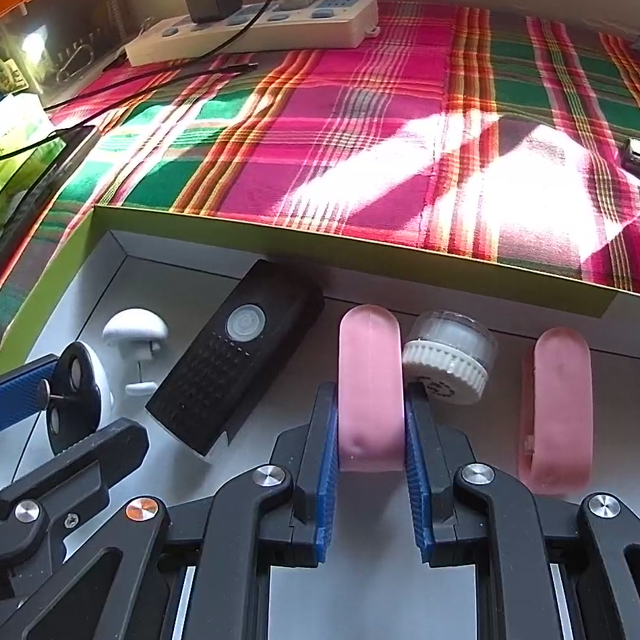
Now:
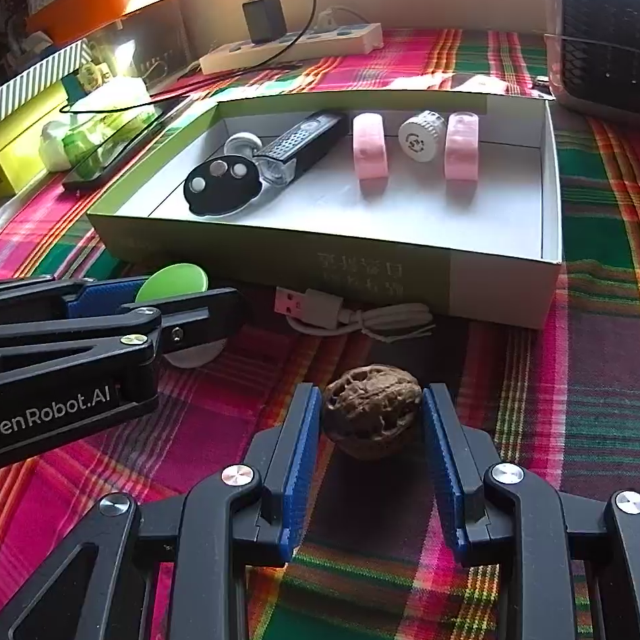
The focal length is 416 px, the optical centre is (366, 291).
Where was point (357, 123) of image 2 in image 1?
[344, 350]
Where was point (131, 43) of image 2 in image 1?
[42, 30]
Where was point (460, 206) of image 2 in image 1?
hidden
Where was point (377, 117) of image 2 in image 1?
[388, 337]
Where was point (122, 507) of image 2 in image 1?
on the gripper
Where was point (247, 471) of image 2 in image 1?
on the gripper
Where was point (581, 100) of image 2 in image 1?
out of view
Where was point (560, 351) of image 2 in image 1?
out of view
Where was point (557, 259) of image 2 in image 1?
out of view
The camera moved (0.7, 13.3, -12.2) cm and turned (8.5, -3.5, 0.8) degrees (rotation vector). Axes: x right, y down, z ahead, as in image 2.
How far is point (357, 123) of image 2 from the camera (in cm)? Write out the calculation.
In image 1: (344, 350)
Lens distortion: too large to triangulate
Estimated depth ≈ 23.2 cm
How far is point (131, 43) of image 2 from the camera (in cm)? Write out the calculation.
In image 1: (42, 30)
Lens distortion: too large to triangulate
Estimated depth ≈ 46.9 cm
